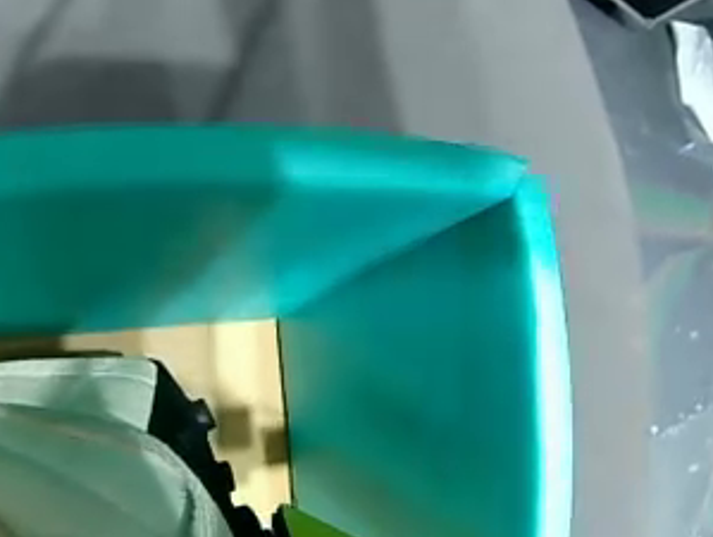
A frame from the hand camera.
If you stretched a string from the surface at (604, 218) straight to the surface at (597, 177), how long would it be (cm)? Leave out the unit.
2.9

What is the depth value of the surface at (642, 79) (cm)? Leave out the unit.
192.3

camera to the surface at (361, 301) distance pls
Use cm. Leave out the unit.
13.5

